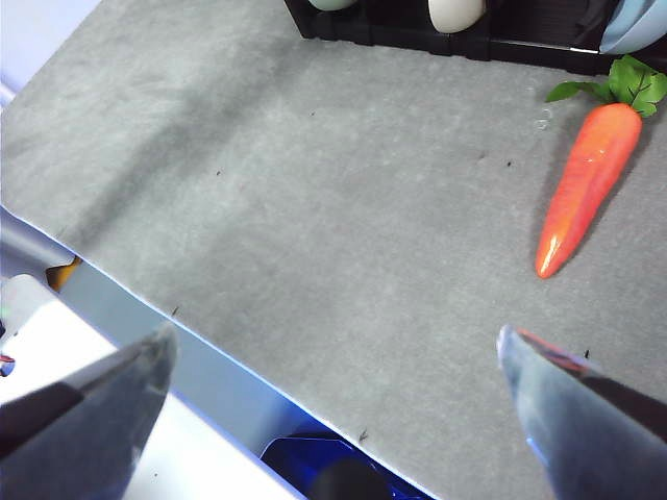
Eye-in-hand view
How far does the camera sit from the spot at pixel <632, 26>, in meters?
0.338m
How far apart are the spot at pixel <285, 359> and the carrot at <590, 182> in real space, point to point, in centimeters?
26.6cm
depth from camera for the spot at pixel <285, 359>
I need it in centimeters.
38.5cm
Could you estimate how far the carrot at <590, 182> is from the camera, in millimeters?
333mm
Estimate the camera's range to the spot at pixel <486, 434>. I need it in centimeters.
31.1cm
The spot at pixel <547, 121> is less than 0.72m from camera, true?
Yes
